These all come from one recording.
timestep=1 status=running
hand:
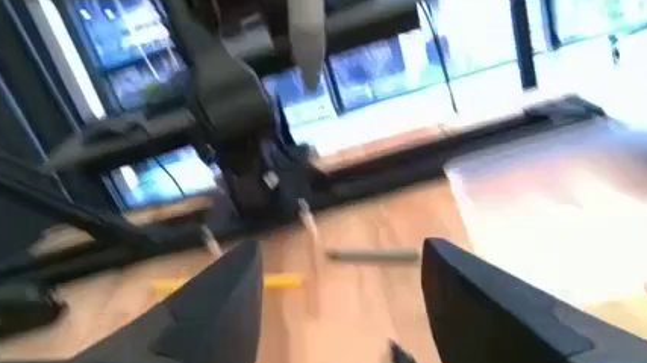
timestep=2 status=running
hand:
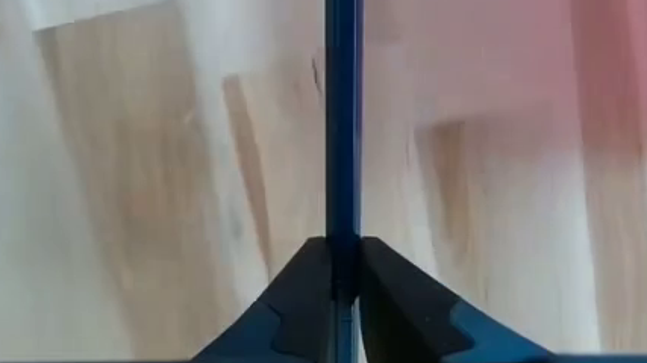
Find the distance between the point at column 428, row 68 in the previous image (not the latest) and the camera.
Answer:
The point at column 428, row 68 in the previous image (not the latest) has a depth from the camera of 3.37 m.
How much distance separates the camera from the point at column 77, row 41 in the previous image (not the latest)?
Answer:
From where the picture was taken, the point at column 77, row 41 in the previous image (not the latest) is about 3.26 m away.
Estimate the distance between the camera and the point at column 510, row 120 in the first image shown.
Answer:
The point at column 510, row 120 in the first image shown sits 0.56 m from the camera.
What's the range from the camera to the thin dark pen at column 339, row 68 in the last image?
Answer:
Along the camera's viewing axis, the thin dark pen at column 339, row 68 in the last image is 0.09 m out.
